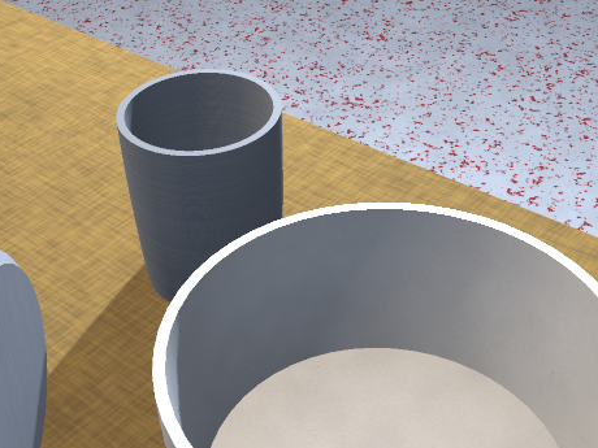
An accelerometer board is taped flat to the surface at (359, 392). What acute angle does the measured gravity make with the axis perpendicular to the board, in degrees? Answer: 0 deg
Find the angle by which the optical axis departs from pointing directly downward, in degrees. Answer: 52 deg
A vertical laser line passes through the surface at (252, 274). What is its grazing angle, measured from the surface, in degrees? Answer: 2 deg
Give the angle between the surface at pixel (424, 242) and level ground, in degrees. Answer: 88 deg
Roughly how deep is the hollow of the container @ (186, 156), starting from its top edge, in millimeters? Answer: 68 mm
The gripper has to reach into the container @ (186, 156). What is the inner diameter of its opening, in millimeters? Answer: 53 mm
